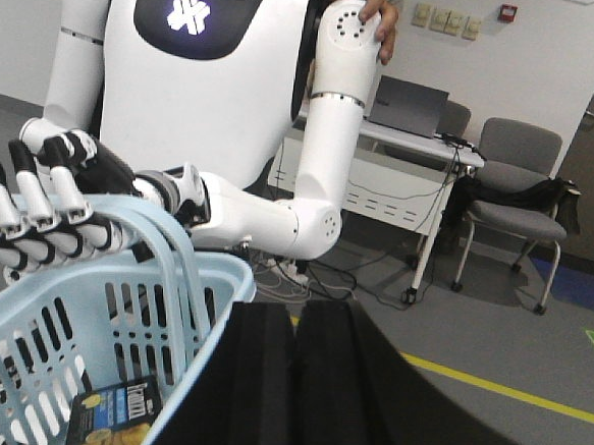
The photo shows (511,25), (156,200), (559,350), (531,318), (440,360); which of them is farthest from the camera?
(511,25)

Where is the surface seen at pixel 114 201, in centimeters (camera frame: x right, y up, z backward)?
(-12.1, 1.4, -33.6)

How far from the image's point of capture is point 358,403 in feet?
0.294

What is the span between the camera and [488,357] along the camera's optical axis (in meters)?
2.207

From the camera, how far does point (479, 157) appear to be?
2304 millimetres

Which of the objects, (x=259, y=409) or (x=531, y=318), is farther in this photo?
(x=531, y=318)

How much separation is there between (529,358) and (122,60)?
218.3cm

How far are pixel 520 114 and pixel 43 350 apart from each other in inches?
133.63

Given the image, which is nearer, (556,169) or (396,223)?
(396,223)

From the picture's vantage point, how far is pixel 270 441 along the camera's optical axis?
0.080 metres

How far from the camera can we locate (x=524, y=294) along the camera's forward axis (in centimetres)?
294.6

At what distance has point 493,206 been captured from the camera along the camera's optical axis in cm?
284.0

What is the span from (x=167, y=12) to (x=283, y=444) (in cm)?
72.1

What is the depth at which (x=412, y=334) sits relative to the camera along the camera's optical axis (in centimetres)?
222.2

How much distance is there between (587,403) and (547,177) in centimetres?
142.1

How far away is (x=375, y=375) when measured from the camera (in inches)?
3.59

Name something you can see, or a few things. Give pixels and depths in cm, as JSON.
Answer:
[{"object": "black-and-blue Franzzi box", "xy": [111, 420], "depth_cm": 49.2}]

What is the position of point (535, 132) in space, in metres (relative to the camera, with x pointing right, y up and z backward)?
(1.400, 0.529, -2.998)
